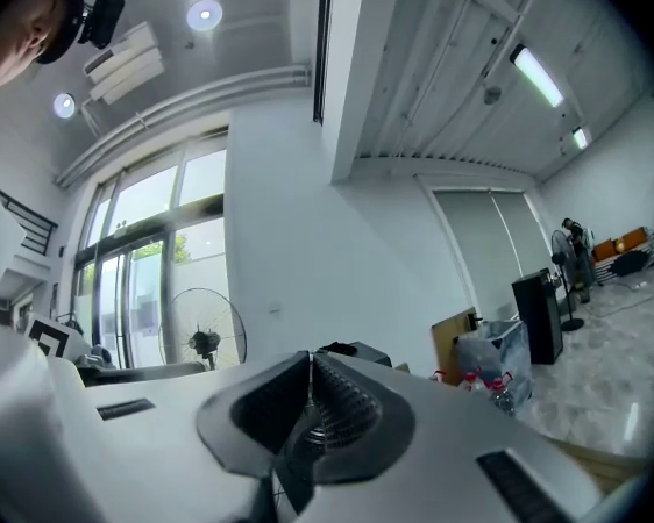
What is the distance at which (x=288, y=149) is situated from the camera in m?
1.920

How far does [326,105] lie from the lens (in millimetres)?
1275

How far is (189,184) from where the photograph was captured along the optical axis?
200.1 centimetres

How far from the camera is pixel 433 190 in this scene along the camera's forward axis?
7.039ft

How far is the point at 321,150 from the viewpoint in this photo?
179.5 centimetres

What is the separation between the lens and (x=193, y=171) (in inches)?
81.86

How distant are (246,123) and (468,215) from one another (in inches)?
138.35

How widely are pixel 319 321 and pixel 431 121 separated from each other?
229.8 centimetres

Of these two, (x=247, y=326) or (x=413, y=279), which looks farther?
(x=413, y=279)

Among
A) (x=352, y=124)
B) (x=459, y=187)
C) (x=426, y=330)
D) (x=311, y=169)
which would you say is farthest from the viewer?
(x=459, y=187)

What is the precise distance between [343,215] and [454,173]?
6.307 feet

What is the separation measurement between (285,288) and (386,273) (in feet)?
3.009

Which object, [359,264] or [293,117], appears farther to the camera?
[293,117]

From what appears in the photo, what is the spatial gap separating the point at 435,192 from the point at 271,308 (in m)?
2.559

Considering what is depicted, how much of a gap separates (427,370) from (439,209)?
5.699 ft

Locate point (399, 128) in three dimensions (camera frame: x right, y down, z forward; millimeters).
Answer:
(776, -1376, 1523)

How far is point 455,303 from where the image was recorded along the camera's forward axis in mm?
1584

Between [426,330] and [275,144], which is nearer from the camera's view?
[426,330]

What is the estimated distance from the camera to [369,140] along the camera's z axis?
1.635 metres

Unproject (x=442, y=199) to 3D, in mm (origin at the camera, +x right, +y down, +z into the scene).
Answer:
(1642, -875, 2200)

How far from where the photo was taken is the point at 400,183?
1955 millimetres

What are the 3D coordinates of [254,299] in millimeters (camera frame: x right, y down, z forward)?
(-606, 318, 1374)

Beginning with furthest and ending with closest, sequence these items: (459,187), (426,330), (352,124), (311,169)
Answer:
(459,187), (311,169), (426,330), (352,124)
